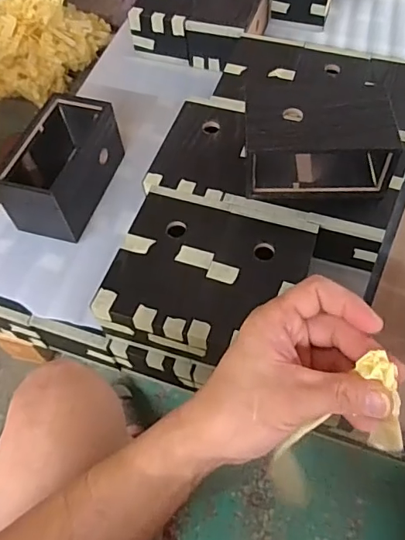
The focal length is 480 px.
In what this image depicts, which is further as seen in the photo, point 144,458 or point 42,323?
point 42,323

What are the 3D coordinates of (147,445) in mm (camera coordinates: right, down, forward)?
(-34, 112, 341)

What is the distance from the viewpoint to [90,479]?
354 mm

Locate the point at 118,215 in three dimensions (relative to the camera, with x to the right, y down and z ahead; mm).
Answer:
(-153, -104, 896)

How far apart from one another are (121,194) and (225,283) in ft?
1.130

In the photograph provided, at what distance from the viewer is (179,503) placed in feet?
1.125

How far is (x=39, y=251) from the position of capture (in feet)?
2.817

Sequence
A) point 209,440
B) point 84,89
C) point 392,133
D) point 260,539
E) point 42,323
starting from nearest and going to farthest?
point 209,440
point 392,133
point 42,323
point 260,539
point 84,89

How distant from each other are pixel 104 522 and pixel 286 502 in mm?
646

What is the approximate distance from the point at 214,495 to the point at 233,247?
1.552 feet

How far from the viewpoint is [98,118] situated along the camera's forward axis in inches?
32.94

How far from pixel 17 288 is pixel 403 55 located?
39.53 inches

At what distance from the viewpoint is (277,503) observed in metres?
0.899

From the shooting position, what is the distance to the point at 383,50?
1104 millimetres

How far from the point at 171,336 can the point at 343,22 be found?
0.989 meters

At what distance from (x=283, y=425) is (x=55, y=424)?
0.210 metres

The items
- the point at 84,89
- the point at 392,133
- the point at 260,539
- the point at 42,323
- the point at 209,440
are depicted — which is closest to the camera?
the point at 209,440

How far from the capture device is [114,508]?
33.8 cm

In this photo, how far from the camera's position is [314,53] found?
0.907 m

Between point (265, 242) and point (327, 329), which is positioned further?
point (265, 242)

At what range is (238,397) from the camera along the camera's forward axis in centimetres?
31.8

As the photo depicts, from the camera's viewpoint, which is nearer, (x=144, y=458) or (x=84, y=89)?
(x=144, y=458)

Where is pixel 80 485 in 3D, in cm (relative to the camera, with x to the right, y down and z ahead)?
(-8.0, 14.1, 35.6)
